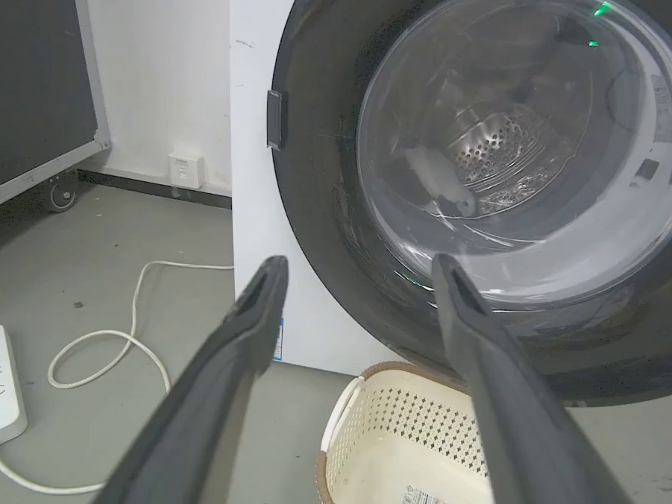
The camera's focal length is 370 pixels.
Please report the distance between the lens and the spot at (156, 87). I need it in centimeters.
102.5 cm
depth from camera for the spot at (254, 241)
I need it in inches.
21.2 in
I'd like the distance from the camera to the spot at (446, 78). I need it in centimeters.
40.7 cm
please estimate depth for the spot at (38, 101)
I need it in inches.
34.3 in
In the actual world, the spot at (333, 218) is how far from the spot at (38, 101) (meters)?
0.867 m
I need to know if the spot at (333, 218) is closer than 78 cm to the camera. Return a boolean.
true
